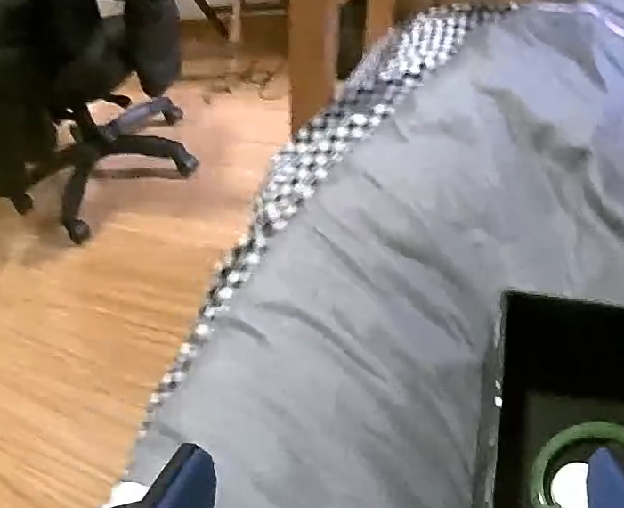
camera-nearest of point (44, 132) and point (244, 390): point (244, 390)
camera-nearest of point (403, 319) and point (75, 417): point (403, 319)
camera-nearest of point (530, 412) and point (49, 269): point (530, 412)
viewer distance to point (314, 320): 28 centimetres
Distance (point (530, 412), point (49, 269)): 133 centimetres
